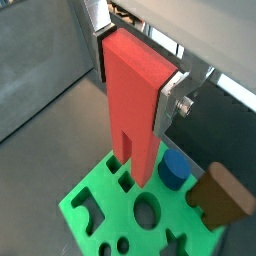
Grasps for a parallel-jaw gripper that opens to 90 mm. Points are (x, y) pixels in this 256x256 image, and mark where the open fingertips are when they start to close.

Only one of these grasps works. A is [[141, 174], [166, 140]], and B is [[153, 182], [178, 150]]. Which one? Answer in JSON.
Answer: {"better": "B", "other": "slips"}

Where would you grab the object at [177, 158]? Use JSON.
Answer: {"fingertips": [[156, 188], [179, 150]]}

